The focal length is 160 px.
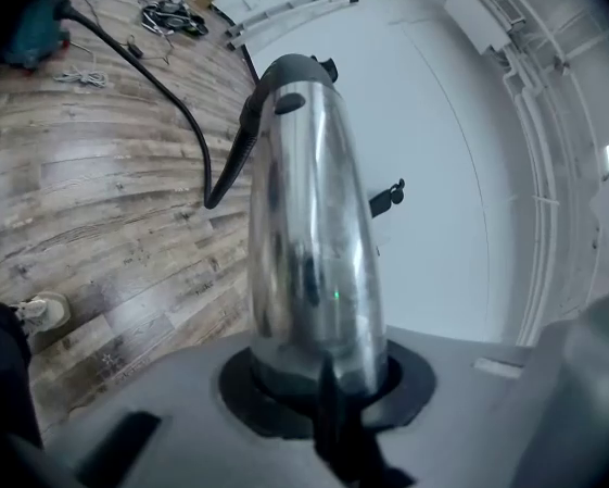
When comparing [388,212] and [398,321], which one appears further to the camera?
[398,321]

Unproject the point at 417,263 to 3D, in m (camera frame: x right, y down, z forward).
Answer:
(1.386, 0.254, 1.760)

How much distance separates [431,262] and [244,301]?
2.059m

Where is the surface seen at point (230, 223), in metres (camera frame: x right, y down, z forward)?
(-0.468, -0.128, 0.998)

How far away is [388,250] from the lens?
184.8cm

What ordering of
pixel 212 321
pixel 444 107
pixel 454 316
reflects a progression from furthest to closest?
pixel 454 316 → pixel 444 107 → pixel 212 321

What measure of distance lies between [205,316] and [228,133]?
134.8 cm

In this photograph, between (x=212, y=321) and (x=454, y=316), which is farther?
(x=454, y=316)

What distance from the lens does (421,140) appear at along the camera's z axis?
4.413 ft

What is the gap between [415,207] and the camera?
5.223 ft

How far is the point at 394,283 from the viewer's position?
193.2cm

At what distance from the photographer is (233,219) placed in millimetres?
1034

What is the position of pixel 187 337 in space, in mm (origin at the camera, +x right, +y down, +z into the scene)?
(-510, 404, 587)

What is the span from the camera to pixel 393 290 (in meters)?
1.965

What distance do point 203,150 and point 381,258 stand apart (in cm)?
205.6

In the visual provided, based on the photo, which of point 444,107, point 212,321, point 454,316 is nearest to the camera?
point 212,321

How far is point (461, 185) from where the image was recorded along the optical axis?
1.318 m

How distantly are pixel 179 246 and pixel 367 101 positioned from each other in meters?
2.177

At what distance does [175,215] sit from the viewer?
2.266 feet

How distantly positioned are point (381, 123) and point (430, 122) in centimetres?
56.7

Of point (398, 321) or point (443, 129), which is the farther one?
point (398, 321)

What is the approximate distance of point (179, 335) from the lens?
22.16 inches

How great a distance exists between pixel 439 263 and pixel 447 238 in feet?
1.090
